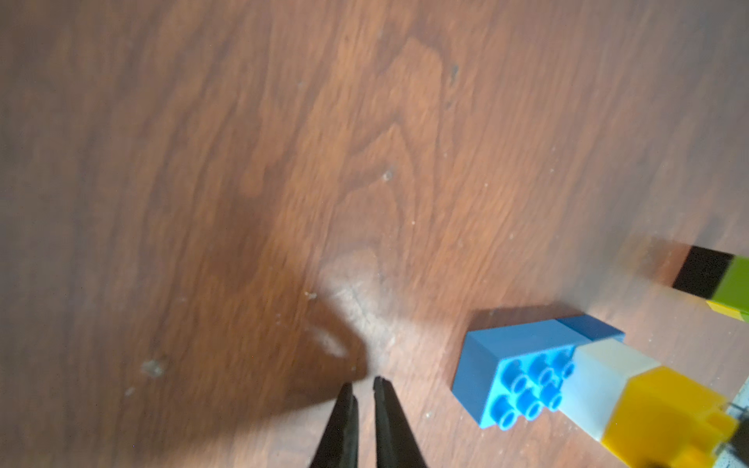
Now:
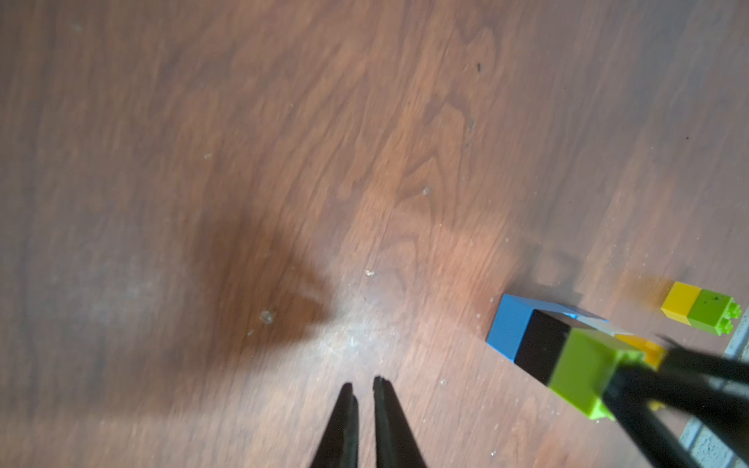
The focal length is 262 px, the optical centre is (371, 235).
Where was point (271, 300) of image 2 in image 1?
[155, 346]
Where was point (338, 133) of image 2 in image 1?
[227, 91]
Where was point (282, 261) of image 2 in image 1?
[162, 291]
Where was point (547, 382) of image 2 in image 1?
moved
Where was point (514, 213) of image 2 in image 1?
[522, 200]
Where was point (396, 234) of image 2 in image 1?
[346, 239]
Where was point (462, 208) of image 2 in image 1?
[446, 198]
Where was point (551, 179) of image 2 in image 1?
[574, 150]
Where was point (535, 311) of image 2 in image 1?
moved
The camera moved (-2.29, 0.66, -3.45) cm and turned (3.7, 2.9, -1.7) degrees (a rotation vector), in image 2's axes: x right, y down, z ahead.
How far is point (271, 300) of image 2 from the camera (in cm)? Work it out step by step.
Same point in image 1: (155, 346)
Lens distortion: small
Without the rotation = (155, 346) rotated by (-3.7, -2.9, 1.7) degrees = (121, 365)
Shift in x = 121 − 271 = -150 px
Pixels from centre = 121 − 371 = -250 px
Depth = (focal length × move right − pixels from centre × move ahead) / shift = (262 × (-2.29) − (-250) × (-3.45)) / (-150) = (-599.98 − 862.5) / (-150) = -1462.48 / (-150) = 9.7 cm
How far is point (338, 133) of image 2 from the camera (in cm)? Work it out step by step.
Same point in image 1: (227, 91)
Lens distortion: small, but non-square pixels can throw off triangulation
Estimated depth ≈ 9.4 cm
